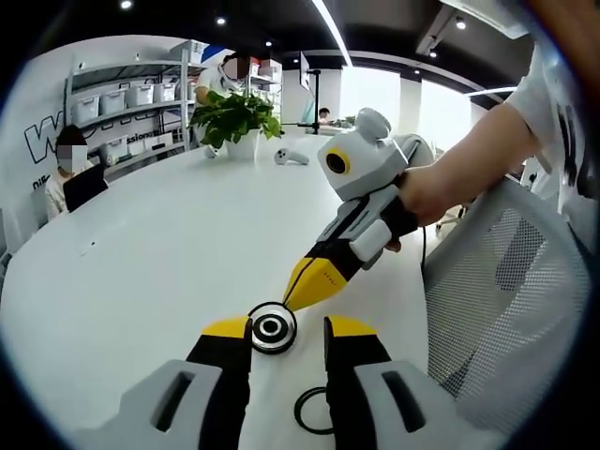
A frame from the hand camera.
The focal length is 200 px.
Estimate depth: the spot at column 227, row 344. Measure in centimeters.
7.2

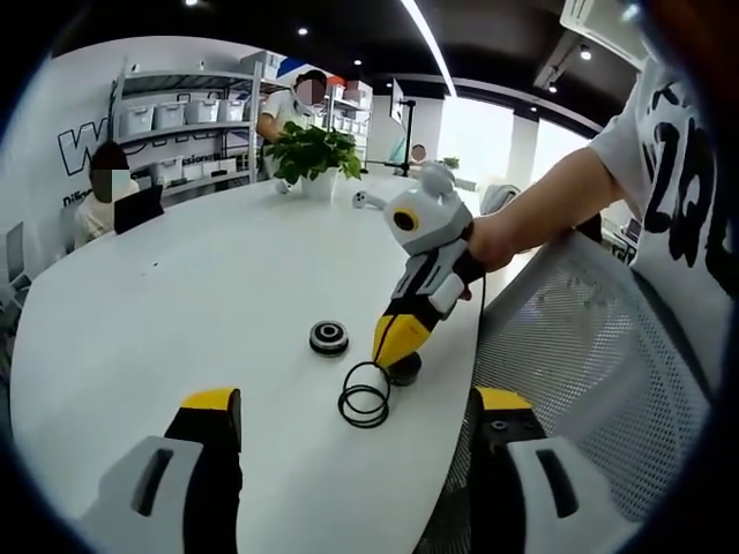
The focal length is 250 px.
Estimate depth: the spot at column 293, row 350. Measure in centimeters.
25.8

